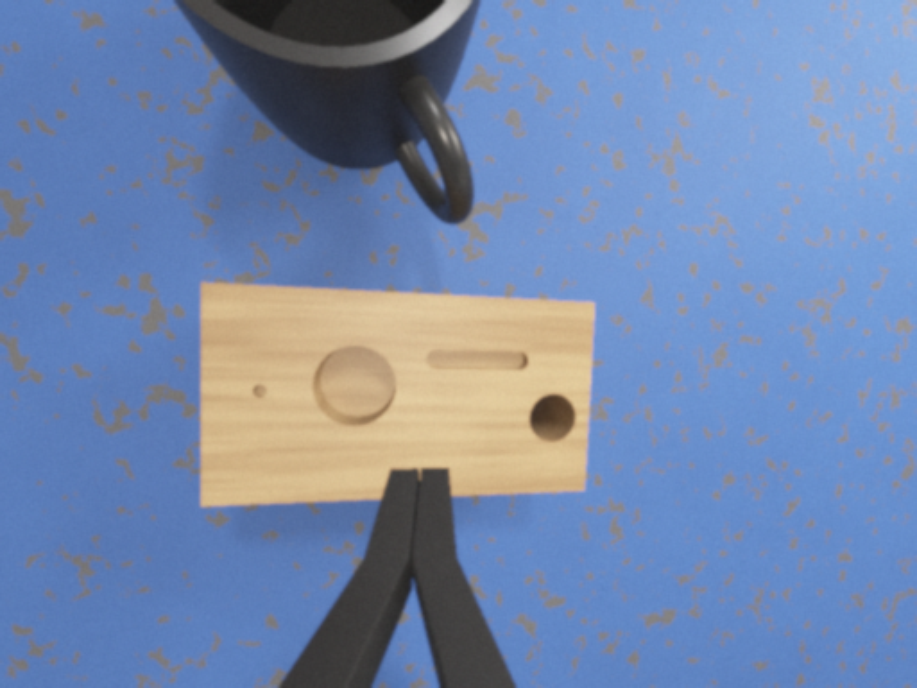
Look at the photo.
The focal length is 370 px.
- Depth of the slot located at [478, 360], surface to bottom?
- Approx. 0.6cm
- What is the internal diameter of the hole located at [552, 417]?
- Approx. 1.9cm
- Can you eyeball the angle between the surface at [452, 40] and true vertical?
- Approx. 1 deg
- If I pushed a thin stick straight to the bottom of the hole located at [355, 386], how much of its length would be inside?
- Approx. 1.3cm
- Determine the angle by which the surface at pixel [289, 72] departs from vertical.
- Approx. 0 deg
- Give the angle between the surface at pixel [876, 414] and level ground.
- Approx. 0 deg
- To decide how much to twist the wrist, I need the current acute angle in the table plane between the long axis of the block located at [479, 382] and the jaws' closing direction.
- Approx. 3 deg
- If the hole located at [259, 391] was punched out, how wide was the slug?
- Approx. 0.4cm
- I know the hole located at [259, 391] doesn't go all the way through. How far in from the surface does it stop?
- Approx. 0.4cm
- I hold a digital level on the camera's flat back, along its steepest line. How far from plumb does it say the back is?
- Approx. 80 deg
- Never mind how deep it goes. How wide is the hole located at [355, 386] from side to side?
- Approx. 2.8cm
